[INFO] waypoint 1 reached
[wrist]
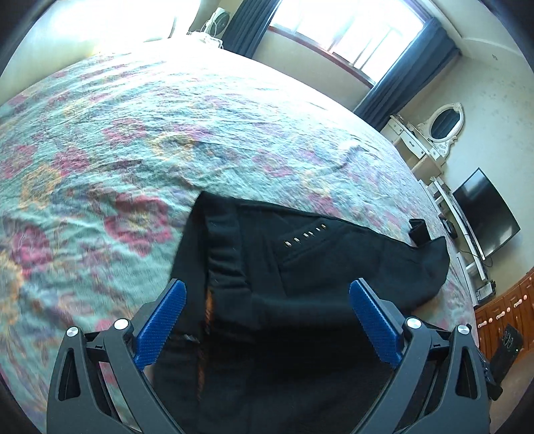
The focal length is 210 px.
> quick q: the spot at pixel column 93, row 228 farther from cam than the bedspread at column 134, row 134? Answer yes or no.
no
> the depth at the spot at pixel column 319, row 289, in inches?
8.8 inches
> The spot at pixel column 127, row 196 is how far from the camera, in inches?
7.3 inches
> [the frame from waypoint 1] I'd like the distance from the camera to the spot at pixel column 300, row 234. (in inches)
10.4 inches
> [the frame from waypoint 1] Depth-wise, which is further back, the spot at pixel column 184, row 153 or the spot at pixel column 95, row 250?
the spot at pixel column 184, row 153
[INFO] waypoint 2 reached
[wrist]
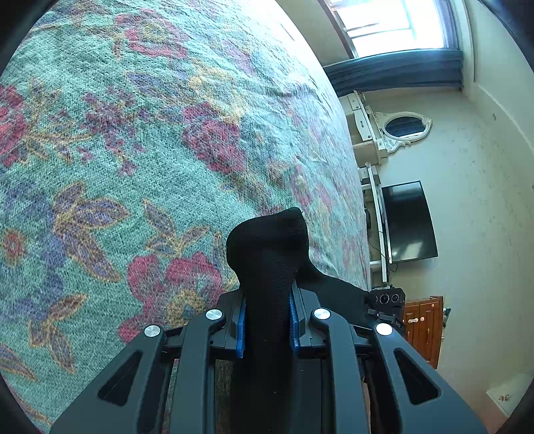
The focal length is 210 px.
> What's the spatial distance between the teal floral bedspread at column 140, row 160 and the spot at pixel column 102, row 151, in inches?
0.9 inches
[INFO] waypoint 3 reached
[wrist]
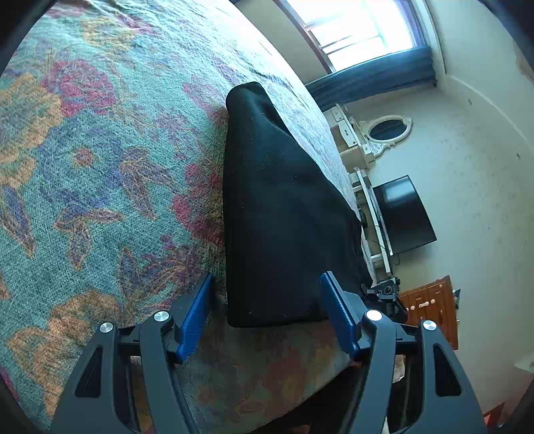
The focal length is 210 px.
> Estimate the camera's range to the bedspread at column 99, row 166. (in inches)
3.2 inches
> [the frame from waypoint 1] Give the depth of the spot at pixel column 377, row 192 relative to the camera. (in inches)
20.7 inches
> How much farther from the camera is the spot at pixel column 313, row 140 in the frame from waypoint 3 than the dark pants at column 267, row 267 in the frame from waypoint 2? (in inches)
21.2 inches
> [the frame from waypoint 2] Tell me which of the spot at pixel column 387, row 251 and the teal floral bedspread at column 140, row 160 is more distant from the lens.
the spot at pixel column 387, row 251
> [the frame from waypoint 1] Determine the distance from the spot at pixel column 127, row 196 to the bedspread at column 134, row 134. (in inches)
5.0 inches
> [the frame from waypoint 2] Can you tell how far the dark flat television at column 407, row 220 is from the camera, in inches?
69.4 inches
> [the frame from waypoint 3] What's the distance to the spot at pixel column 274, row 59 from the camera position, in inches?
28.4 inches
